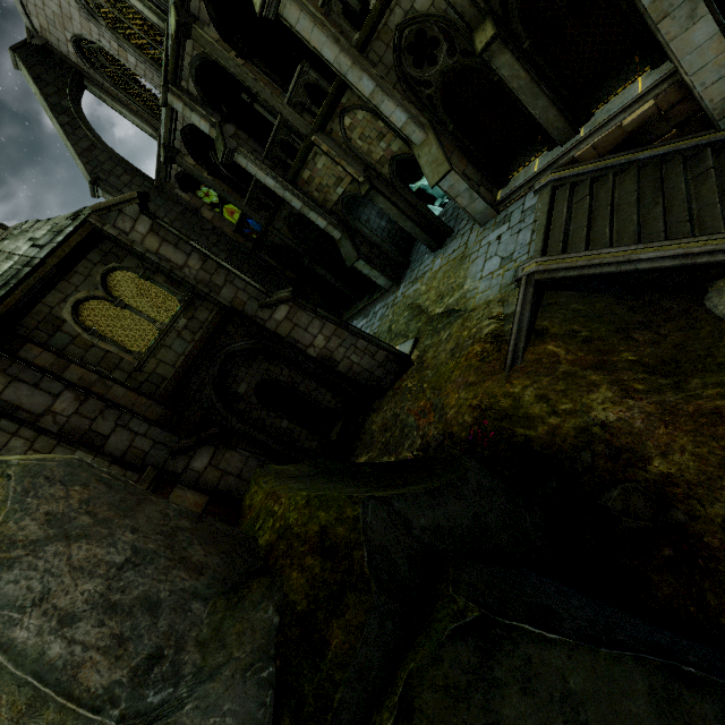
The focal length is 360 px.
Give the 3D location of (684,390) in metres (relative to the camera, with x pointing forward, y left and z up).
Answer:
(6.23, -5.54, -0.48)

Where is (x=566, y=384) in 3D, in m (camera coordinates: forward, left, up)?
(6.99, -3.94, -0.43)

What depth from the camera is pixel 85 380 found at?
25.8ft

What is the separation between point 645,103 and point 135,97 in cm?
2256

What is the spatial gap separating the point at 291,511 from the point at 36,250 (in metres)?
8.75

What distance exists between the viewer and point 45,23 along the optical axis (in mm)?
16953

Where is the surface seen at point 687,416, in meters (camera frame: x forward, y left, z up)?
(5.67, -5.08, -0.84)

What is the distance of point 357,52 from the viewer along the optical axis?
10.7 m

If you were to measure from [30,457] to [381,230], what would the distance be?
16894 millimetres

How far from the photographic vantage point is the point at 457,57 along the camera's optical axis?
33.7 ft

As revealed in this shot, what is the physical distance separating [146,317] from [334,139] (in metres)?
9.53

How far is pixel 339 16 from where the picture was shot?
1034 cm

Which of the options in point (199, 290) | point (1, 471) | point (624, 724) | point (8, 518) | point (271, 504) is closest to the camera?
point (624, 724)

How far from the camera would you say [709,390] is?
19.6 ft

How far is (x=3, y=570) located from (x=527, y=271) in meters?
10.2

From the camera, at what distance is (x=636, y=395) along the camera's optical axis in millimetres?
6355

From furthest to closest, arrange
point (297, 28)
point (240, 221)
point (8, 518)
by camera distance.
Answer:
1. point (240, 221)
2. point (297, 28)
3. point (8, 518)

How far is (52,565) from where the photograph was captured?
2854 mm

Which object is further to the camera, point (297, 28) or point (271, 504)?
point (297, 28)

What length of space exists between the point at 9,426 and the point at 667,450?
10.2 m

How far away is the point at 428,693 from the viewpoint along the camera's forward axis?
2.58 meters

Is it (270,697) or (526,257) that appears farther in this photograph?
(526,257)

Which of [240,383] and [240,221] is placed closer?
[240,383]
